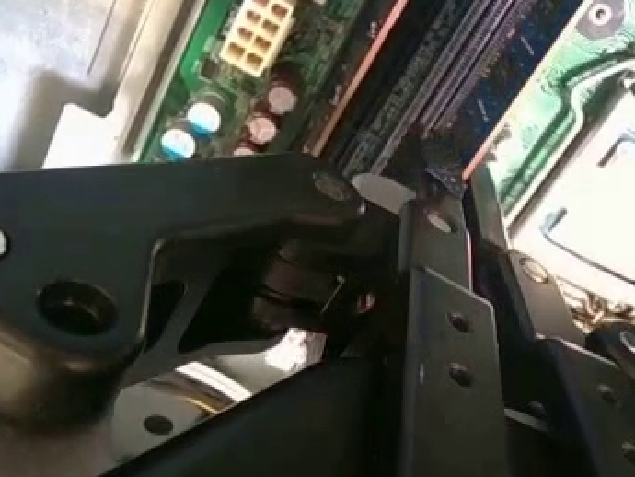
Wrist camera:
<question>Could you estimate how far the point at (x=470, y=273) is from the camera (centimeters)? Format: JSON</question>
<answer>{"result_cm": 11.4}</answer>
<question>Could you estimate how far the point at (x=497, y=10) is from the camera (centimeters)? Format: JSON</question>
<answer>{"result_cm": 15.6}</answer>
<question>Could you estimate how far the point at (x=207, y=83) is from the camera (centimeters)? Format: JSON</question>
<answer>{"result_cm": 17.9}</answer>
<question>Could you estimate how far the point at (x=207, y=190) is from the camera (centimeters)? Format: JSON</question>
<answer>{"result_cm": 9.9}</answer>
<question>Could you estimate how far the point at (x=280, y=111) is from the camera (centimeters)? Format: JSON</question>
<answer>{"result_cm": 16.9}</answer>
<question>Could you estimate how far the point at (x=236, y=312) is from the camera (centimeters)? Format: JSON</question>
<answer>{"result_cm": 10.7}</answer>
